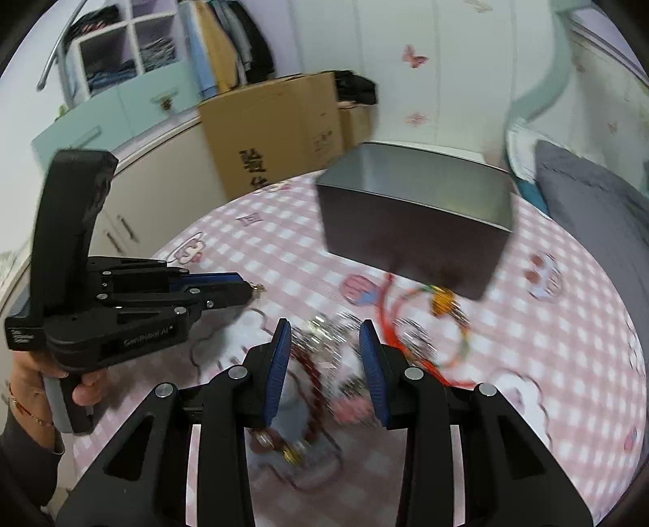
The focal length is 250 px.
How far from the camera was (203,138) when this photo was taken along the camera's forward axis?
2.727ft

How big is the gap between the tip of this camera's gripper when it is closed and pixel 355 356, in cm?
3.4

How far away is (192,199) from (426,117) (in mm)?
1181

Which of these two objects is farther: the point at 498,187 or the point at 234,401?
the point at 498,187

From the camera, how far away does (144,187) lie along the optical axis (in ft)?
2.206

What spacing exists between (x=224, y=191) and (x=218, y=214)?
83.4 cm

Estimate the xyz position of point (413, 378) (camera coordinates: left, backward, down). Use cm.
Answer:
(-3.0, -7.4, 3.8)

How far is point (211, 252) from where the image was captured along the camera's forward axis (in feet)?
0.784

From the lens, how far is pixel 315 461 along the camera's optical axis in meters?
0.105

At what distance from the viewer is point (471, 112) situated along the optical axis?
0.924 m

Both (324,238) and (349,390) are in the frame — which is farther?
(324,238)

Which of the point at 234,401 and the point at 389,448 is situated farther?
the point at 389,448

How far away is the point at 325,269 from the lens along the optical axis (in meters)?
0.202

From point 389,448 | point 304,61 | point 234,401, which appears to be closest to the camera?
point 234,401

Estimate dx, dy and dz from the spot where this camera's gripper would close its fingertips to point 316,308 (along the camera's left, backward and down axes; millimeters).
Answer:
(6, -48, -5)

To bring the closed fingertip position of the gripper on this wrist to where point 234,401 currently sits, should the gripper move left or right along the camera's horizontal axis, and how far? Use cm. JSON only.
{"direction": "left", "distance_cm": 2.7}

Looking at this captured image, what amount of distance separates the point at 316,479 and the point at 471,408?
9.2 centimetres

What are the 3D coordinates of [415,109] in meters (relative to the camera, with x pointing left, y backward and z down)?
(-0.475, -1.052, -0.792)

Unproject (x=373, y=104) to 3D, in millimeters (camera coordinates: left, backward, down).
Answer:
(-241, -1014, -762)

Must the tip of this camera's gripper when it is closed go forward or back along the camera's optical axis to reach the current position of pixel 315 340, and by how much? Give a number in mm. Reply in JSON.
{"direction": "forward", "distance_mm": 30}

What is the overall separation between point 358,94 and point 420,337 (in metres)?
1.114

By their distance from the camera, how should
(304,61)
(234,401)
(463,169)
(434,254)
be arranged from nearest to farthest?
(234,401) → (434,254) → (463,169) → (304,61)

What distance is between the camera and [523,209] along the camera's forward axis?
0.221 m

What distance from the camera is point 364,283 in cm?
18.7

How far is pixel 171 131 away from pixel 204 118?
0.137 meters

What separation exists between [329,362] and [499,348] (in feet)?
0.377

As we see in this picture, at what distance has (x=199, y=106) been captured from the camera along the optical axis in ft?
2.345
